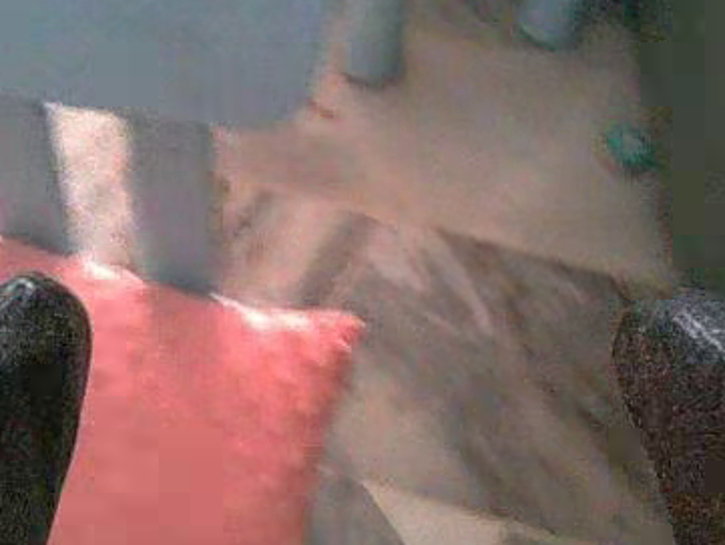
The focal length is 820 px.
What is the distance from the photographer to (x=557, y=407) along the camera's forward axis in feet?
2.79

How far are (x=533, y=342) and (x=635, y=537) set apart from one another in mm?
210

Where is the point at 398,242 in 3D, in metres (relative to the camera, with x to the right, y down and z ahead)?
(0.039, -0.035, 0.933)

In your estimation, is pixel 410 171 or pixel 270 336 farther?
pixel 410 171

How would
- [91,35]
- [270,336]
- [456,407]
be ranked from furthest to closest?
[456,407], [270,336], [91,35]

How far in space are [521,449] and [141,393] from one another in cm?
50.9

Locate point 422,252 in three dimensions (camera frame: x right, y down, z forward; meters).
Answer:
(0.065, -0.024, 0.927)

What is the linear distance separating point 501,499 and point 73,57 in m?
0.59

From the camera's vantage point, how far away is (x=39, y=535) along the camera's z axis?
0.270ft

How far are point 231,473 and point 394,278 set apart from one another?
530 millimetres

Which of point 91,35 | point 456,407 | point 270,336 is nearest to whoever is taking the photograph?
point 91,35

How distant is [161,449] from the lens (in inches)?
15.60

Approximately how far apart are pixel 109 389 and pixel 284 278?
0.50m

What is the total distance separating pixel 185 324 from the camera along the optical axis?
1.439 ft

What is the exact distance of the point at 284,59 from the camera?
0.37 meters

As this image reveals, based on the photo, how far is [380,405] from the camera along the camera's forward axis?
32.90 inches

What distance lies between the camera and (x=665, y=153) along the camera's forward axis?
3.005 ft

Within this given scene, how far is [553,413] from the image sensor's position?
2.779 ft

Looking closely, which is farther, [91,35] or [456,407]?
[456,407]

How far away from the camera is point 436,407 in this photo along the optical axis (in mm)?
840

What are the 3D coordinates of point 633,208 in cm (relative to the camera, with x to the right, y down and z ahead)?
(31.0, -7.5, 97.3)

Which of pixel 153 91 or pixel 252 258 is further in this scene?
pixel 252 258

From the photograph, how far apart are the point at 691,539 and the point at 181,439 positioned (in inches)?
13.28
